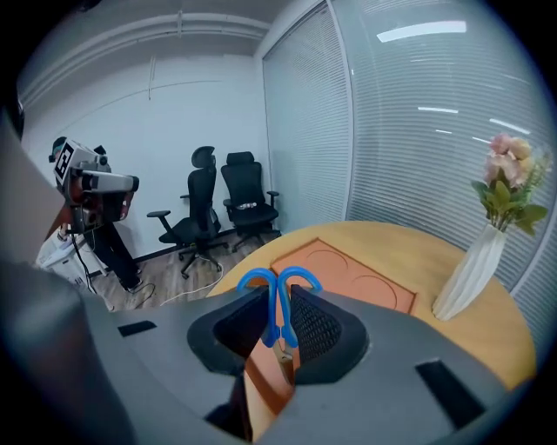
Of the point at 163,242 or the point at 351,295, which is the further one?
the point at 163,242

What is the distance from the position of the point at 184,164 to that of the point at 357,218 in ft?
6.005

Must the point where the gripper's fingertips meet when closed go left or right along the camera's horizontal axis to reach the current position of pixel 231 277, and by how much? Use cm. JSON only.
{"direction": "left", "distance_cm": 10.8}

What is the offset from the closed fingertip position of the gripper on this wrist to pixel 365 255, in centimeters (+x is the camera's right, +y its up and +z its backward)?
(27.1, -4.9, -24.8)

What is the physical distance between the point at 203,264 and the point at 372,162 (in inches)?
70.72

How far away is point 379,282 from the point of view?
18.9cm

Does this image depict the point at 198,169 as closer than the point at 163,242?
Yes

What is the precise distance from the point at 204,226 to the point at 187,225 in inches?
13.54

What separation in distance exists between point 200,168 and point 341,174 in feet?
3.505

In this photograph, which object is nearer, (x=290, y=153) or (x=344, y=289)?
(x=344, y=289)

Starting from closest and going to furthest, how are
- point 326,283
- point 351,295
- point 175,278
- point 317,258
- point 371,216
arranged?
point 351,295 → point 326,283 → point 317,258 → point 371,216 → point 175,278

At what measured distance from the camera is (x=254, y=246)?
1650mm

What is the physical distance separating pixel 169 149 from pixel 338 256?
187.3 cm

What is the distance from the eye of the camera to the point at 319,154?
90.6 centimetres

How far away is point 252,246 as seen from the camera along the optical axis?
1652mm

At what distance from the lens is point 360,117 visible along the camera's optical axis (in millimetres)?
555

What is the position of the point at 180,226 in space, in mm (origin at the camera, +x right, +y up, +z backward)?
(-1096, -53, -1276)

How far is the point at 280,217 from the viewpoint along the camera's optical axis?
5.687ft

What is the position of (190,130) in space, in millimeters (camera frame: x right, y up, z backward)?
(-1027, 1059, -1179)

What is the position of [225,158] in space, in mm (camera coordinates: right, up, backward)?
(-665, 797, -1504)

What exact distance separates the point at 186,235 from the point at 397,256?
1486mm

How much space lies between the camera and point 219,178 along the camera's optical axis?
1.584m

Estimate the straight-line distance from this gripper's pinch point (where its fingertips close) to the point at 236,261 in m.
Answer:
1.465

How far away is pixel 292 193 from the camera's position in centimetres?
135.7

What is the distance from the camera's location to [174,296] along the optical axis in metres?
0.962

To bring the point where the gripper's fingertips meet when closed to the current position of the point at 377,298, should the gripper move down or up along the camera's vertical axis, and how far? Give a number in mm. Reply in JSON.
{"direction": "down", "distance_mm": 74}

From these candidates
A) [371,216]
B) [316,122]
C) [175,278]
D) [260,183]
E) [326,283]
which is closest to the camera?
[326,283]
